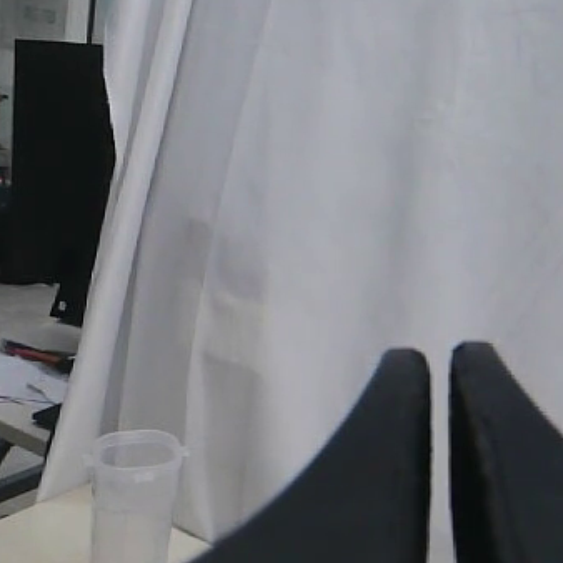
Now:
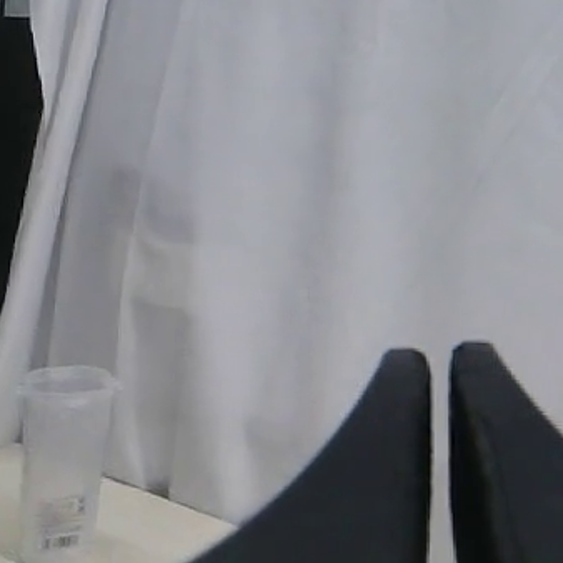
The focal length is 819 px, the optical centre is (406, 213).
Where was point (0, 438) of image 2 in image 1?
[74, 483]
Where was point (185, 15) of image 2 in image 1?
[259, 64]
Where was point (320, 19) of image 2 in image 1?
[398, 71]
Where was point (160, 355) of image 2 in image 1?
[230, 411]
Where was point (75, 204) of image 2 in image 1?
[148, 251]
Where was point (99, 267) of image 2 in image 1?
[170, 316]
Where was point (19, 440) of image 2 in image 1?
[93, 480]
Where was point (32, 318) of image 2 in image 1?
[105, 364]
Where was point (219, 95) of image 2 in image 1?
[291, 149]
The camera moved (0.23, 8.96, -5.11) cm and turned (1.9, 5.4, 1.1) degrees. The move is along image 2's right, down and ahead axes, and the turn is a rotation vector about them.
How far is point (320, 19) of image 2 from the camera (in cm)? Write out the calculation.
In image 1: (398, 71)
Lens distortion: small
Corrected for the turn = (398, 71) rotated by (-1.9, -5.4, -1.1) degrees = (318, 99)
Disparity in y = 99 - 19 = 80 px
Pixels from centre = 99 - 213 = -114 px
Depth = (focal length * move down - pixels from centre * move ahead) / disparity = (819 * 8.96 - (-114) * (-5.11)) / 80 = (7338.24 - 582.54) / 80 = 6755.7 / 80 = 84.4 cm
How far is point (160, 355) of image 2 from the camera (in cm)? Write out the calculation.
In image 1: (230, 411)
Lens distortion: small
Corrected for the turn = (230, 411) rotated by (-1.9, -5.4, -1.1) degrees = (150, 450)
Disparity in y = 450 - 355 = 95 px
Pixels from centre = 450 - 213 = 237 px
Depth = (focal length * move down - pixels from centre * move ahead) / disparity = (819 * 8.96 - 237 * (-5.11)) / 95 = (7338.24 - (-1211.07)) / 95 = 8549.31 / 95 = 90.0 cm
